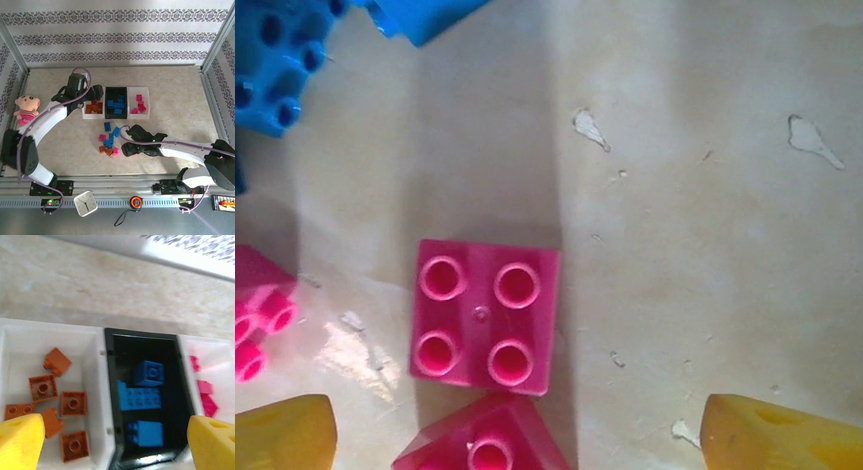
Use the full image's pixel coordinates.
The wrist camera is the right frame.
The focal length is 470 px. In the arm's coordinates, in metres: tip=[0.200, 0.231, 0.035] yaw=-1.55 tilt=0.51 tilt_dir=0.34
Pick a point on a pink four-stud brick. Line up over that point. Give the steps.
Pink four-stud brick: pixel (484, 332)
Going straight down, the gripper lands at: (525, 406)
Gap right in the picture ≈ -0.009 m
Gap up in the picture ≈ 0.016 m
Picture right, in the arm's axes = (cos(yaw), sin(yaw)) = (cos(-1.55), sin(-1.55)) = (0.021, -1.000)
Picture up, in the arm's axes = (-sin(yaw), cos(yaw)) = (1.000, 0.021)
Move = gap right × picture right + gap up × picture up = -0.009 × (0.021, -1.000) + 0.016 × (1.000, 0.021) = (0.016, 0.009) m
Target = tip + move = (0.200, 0.231) + (0.016, 0.009) = (0.216, 0.240) m
Distance to move = √(0.016² + 0.009²) = 0.018 m
Lined up to begin with (within 0.02 m)? 0.018 < 0.02, so yes
